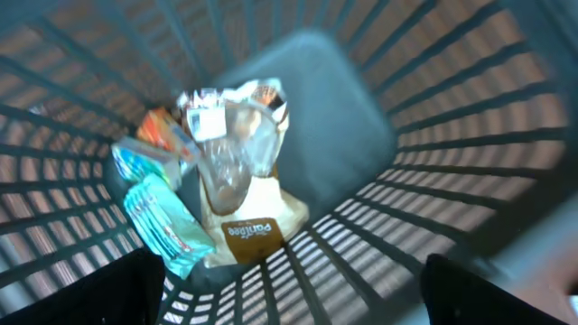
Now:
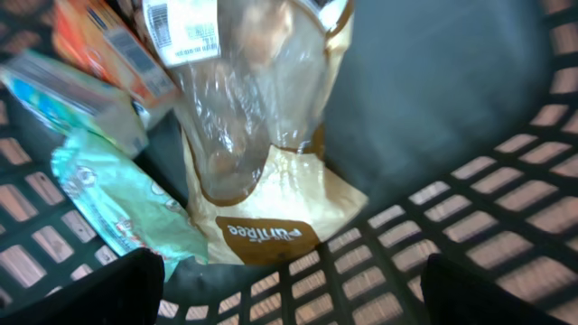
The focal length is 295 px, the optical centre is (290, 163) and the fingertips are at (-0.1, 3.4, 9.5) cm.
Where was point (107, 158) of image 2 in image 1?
[164, 189]
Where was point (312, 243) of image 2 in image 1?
[278, 238]
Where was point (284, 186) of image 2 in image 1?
[260, 196]
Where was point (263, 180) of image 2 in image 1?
[248, 195]
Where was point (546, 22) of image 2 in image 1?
[387, 114]
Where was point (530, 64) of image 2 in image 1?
[387, 134]
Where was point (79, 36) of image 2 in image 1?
[156, 128]
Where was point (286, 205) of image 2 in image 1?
[261, 208]
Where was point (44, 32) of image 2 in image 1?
[132, 128]
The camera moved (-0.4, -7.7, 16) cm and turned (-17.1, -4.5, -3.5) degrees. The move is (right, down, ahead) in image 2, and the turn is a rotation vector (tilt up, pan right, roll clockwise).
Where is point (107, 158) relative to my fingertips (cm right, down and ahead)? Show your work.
Match in image 1: (164, 189)
Lens distortion: small
With the camera's turn undone = (164, 189) rotated by (17.1, 4.5, 3.5) degrees = (190, 93)
Shift in x = 190 - 107 = 83 px
Pixels from centre = 190 - 290 = -100 px
Depth = (focal length * move right - pixels from centre * move ahead) / shift = (295 * (-0.4) - (-100) * 16) / 83 = (-118 - (-1600)) / 83 = 1482 / 83 = 17.9 cm
Right of the camera ~ -11.3 cm
Down from the camera ~ -0.3 cm
Offset = (right, down, depth) - fingertips = (-11.3, -0.3, 17.9) - (-0.1, 3.4, 9.5) = (-11.2, -3.7, 8.4) cm
Is that point where the fingertips would close? no
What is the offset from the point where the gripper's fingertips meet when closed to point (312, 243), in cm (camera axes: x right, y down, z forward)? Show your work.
Match in image 1: (278, 238)
Lens distortion: small
With the camera's turn undone = (278, 238) rotated by (17.1, 4.5, 3.5) degrees = (300, 148)
Shift in y = 148 - 243 = -95 px
Pixels from centre = 148 - 163 = -15 px
Depth = (focal length * move down - pixels from centre * move ahead) / shift = (295 * (-7.7) - (-15) * 16) / (-95) = (-2271.5 - (-240)) / (-95) = -2031.5 / (-95) = 21.4 cm
Right of the camera = (x - centre x) * depth / focal length = (312 - 290) * 21.4 / 295 = 1.6 cm
Down from the camera = (y - centre y) * depth / focal length = (243 - 163) * 21.4 / 295 = 5.8 cm
Offset = (right, down, depth) - fingertips = (1.6, 5.8, 21.4) - (-0.1, 3.4, 9.5) = (1.7, 2.4, 11.9) cm
Is that point where the fingertips would close? no
